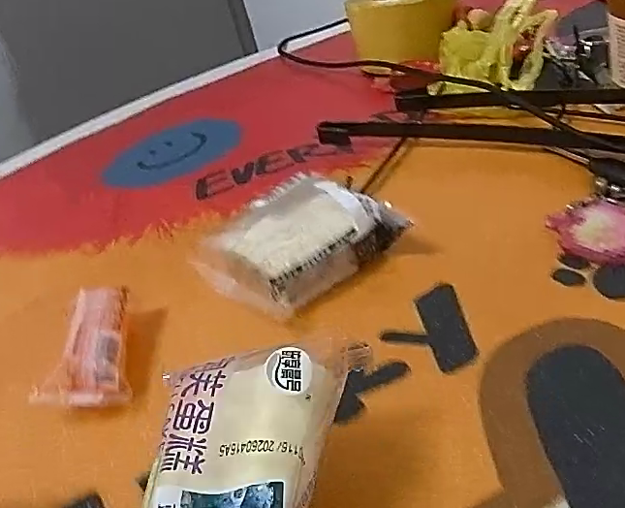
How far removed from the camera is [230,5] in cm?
202.6

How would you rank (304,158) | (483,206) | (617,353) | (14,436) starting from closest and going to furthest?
(617,353) < (14,436) < (483,206) < (304,158)

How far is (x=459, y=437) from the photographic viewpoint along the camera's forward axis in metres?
0.227

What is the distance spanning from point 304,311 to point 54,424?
11.2 centimetres

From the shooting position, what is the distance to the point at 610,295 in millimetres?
269

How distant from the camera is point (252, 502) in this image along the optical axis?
0.134 m

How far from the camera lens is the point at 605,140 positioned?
13.52 inches

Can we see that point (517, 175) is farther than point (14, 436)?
Yes

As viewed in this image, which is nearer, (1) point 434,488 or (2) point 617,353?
(1) point 434,488

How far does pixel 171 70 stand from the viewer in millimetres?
2038

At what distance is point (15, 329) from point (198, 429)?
229mm

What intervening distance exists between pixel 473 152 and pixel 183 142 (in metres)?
0.199

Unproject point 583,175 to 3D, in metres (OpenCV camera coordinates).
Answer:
(0.135, -0.042, 0.345)

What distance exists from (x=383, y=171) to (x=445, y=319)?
12.9cm

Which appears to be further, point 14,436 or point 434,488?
point 14,436

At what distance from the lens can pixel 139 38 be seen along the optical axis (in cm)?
195.3

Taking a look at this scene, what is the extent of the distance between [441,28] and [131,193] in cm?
23.5

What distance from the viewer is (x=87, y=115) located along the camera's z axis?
1976 millimetres

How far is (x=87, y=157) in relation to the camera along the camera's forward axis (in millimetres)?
507

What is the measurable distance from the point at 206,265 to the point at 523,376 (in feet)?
0.485

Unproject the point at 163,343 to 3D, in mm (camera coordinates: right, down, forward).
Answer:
(-63, 37, 301)

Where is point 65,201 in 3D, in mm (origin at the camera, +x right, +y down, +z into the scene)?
(-158, -37, 453)

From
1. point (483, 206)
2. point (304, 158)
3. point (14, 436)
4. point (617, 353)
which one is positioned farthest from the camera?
point (304, 158)
